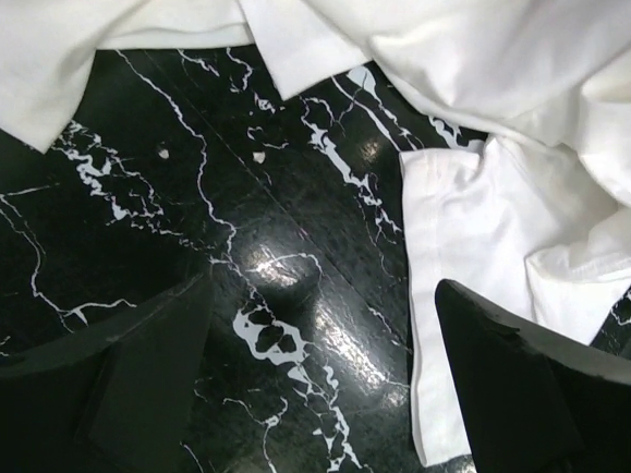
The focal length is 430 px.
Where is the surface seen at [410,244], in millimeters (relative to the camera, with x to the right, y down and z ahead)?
(56, 5, 247)

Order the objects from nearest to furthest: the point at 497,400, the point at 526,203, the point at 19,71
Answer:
the point at 497,400 → the point at 19,71 → the point at 526,203

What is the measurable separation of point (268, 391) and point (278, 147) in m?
0.131

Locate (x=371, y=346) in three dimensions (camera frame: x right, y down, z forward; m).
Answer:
(0.031, 0.062, 0.239)

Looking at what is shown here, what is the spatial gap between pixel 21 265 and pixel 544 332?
0.713ft

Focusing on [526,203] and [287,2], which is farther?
[526,203]

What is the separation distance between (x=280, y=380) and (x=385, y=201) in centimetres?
11.6

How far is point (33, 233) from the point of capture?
0.666 feet

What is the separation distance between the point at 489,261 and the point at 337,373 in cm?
11.7

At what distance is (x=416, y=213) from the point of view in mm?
250

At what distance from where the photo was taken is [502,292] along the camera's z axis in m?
0.261

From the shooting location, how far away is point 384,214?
24.7 centimetres

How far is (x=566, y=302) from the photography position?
0.267 metres

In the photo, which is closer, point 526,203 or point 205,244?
point 205,244

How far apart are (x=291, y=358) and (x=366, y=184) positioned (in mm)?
105

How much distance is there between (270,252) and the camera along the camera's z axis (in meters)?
0.229

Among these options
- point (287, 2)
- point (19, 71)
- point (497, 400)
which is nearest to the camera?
point (497, 400)

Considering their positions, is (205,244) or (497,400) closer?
(497,400)

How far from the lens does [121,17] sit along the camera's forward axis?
216 millimetres

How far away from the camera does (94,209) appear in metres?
0.210

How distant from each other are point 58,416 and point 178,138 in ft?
0.582

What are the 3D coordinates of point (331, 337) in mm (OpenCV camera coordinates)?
(9, 55, 234)

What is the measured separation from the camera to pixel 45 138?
0.666 feet
